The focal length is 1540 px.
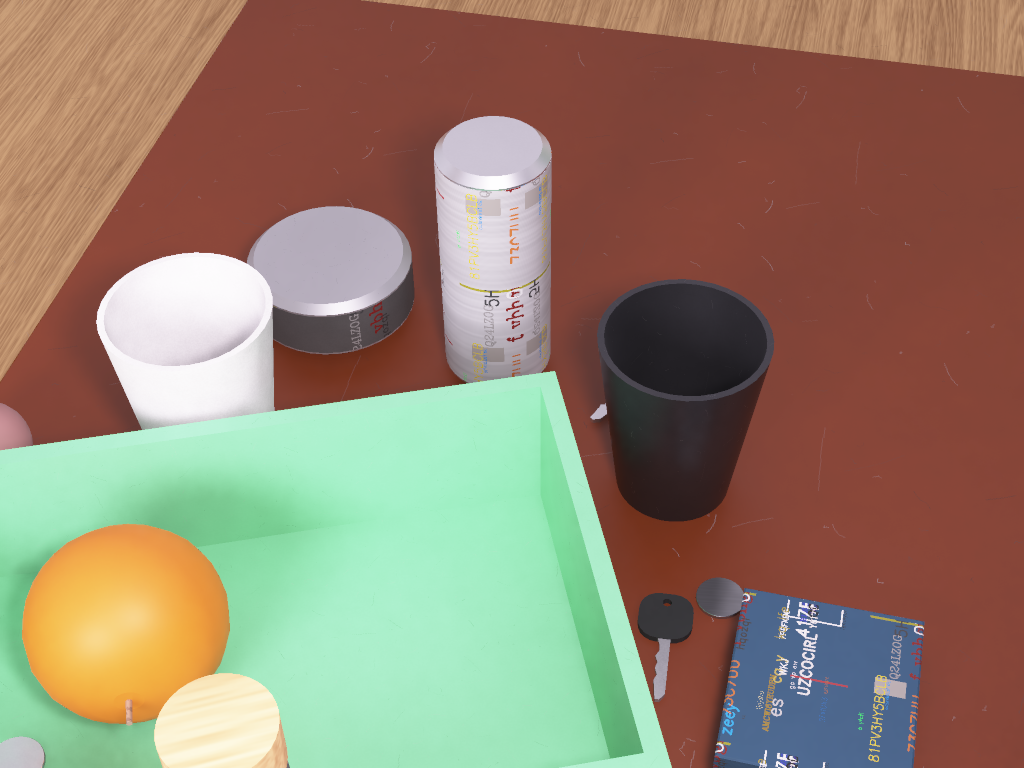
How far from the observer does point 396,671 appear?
0.65 m

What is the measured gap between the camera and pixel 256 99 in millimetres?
951

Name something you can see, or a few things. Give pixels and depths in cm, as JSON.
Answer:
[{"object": "cup", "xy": [681, 357], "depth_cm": 71.5}]

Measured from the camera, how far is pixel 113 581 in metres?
0.59

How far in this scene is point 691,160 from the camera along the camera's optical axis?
2.961 feet

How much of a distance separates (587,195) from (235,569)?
316 millimetres

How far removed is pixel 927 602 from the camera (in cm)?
67.8

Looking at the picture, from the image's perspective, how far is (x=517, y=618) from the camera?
67.2cm

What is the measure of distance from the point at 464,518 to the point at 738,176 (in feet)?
0.98

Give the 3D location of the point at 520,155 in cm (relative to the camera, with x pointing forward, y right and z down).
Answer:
(68.8, 0.4, -10.2)

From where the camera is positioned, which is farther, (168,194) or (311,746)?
(168,194)

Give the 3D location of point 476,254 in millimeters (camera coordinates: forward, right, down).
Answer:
(706, -16, -59)

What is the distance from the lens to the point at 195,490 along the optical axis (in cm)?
67.5

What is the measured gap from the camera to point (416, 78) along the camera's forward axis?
0.96 metres

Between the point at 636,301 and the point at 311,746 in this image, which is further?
the point at 636,301

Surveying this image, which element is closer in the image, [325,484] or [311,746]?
[311,746]

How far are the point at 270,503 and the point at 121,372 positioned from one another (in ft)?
0.29

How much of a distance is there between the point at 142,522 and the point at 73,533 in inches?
1.19
